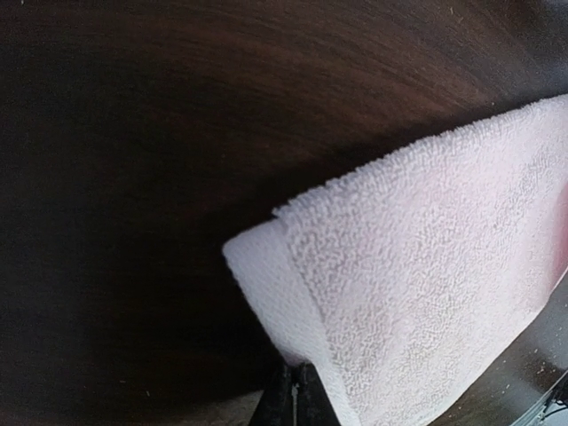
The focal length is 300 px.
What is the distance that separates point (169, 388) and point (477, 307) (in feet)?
0.459

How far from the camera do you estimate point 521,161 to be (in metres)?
0.116

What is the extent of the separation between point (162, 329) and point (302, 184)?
5.8 centimetres

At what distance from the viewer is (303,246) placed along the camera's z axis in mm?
83

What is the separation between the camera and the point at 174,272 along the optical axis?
75 millimetres

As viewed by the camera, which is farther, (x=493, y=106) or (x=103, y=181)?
(x=493, y=106)

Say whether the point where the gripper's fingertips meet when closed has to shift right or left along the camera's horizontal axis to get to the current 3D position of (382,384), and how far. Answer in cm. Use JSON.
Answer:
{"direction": "right", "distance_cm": 3.8}

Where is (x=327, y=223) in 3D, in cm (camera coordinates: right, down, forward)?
(1.0, 0.0, 8.4)

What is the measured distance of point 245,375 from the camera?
0.298 feet

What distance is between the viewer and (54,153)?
5.7cm

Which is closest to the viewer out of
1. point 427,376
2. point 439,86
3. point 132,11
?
point 132,11

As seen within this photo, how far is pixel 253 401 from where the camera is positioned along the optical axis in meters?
0.095

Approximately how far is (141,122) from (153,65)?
0.049ft

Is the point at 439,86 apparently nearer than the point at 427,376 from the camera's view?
Yes

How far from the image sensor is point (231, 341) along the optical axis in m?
0.086

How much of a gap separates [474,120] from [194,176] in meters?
0.111

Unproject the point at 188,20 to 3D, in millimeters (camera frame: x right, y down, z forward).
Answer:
(-26, -52, 62)

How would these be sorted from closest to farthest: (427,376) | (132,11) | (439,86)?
(132,11) < (439,86) < (427,376)

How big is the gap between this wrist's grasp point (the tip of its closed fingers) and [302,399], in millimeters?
23

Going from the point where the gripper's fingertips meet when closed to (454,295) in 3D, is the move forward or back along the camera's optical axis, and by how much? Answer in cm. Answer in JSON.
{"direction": "forward", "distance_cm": 2.2}

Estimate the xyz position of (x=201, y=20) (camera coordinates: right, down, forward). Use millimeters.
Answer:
(-23, -52, 63)

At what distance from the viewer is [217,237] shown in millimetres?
78

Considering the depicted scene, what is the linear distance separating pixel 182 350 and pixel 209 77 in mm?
77

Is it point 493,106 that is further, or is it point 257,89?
point 493,106

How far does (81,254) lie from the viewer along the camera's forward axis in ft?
0.213

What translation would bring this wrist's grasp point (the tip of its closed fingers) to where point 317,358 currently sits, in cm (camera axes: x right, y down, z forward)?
(0.8, -0.7, 0.1)

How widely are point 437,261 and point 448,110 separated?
58 millimetres
